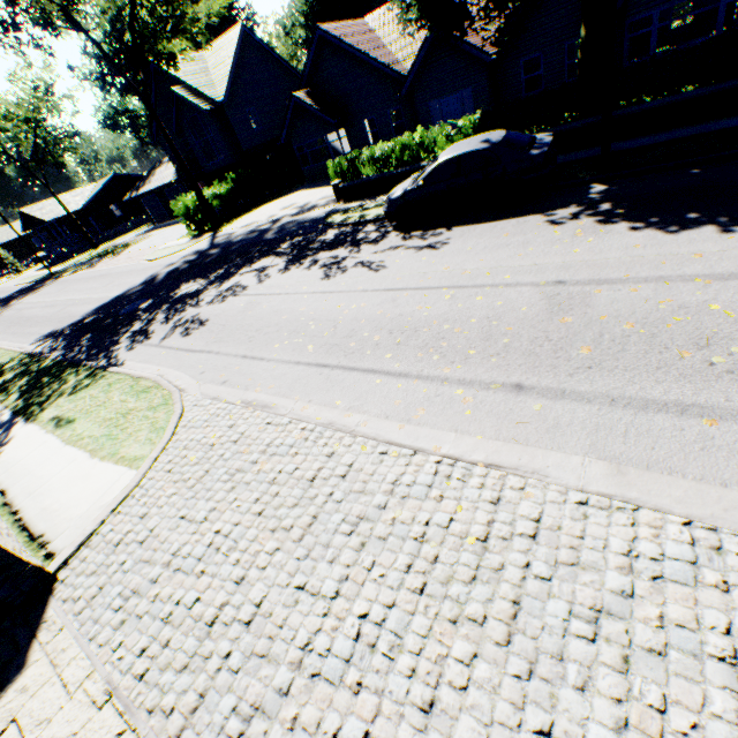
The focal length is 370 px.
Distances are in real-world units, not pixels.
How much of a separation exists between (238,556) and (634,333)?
548cm

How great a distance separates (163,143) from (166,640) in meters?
43.1

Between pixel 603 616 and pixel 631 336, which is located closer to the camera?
pixel 603 616

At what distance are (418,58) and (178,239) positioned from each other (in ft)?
63.8

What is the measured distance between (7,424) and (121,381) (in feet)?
10.2

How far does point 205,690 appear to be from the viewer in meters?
3.11

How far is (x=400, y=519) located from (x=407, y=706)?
1.41m

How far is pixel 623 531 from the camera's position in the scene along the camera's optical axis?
3.01 m

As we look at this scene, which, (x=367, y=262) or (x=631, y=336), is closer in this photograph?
(x=631, y=336)

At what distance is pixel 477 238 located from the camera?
8.95 metres

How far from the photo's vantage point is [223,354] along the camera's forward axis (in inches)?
330

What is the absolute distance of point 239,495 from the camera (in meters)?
4.70

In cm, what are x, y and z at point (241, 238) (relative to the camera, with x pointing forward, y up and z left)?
(1883, 668, 650)

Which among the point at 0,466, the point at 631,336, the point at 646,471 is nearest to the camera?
the point at 646,471

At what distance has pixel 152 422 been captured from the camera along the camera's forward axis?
22.3ft

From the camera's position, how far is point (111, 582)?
170 inches

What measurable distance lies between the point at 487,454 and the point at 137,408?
22.5 feet

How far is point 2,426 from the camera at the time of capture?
9.08 m

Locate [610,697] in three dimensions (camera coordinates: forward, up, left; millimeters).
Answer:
(2295, -2040, -1502)

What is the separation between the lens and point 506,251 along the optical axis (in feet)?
25.7

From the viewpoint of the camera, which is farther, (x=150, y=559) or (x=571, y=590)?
(x=150, y=559)

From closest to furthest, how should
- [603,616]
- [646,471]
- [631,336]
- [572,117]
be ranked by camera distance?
1. [603,616]
2. [646,471]
3. [631,336]
4. [572,117]

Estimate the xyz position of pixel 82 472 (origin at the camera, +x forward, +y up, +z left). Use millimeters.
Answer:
(6246, -1747, 4850)
